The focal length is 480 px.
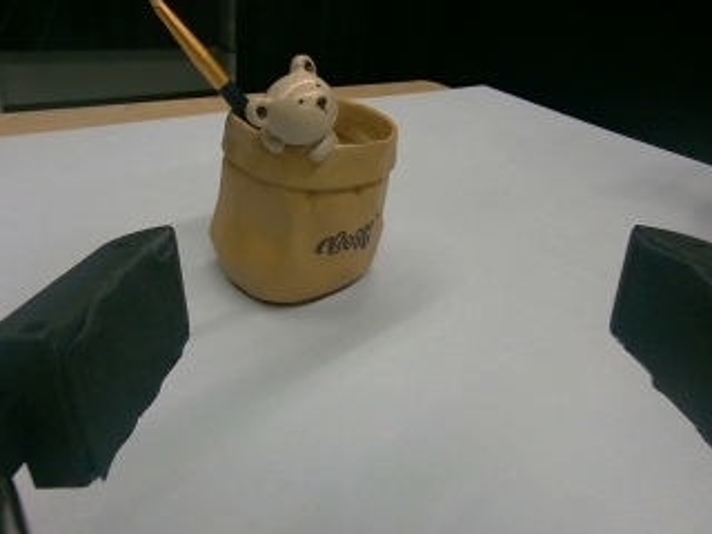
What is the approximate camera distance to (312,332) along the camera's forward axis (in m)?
0.21

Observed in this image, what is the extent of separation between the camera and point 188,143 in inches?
14.44

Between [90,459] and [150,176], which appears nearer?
[90,459]

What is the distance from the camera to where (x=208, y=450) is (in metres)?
0.16

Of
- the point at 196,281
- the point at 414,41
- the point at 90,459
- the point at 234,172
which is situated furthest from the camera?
the point at 414,41

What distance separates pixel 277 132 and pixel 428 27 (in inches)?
53.80

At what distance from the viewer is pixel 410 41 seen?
1.43m

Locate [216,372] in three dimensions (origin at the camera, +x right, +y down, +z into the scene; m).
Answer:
(-0.054, 0.041, 0.188)

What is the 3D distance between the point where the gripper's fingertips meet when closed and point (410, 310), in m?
0.13

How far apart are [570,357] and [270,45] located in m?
2.52

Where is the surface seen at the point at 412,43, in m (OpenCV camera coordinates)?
(0.168, -0.663, 1.425)

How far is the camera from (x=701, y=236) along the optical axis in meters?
0.38

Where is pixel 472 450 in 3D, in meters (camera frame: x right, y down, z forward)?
(0.043, 0.067, 0.176)

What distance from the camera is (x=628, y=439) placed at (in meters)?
0.19

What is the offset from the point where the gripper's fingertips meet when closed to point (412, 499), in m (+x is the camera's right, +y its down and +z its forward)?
(0.007, 0.074, 0.045)

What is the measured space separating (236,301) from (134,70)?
5.597ft

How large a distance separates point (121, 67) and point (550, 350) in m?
1.77

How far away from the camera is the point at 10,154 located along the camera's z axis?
0.31 m

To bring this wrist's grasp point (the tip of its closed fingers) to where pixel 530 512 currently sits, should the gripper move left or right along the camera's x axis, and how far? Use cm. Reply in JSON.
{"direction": "right", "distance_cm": 4.6}

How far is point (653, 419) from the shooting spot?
203 millimetres

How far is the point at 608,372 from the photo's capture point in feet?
0.73

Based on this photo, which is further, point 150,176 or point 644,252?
point 150,176

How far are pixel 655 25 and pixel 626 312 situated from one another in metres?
1.06

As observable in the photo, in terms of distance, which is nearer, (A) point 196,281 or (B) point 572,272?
(A) point 196,281

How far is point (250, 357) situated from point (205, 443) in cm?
4.3

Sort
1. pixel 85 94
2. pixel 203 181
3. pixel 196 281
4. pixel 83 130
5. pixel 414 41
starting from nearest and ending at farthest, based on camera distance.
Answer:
pixel 196 281, pixel 203 181, pixel 83 130, pixel 414 41, pixel 85 94

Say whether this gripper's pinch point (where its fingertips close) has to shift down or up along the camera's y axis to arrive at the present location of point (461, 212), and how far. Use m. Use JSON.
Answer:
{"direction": "up", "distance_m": 0.041}
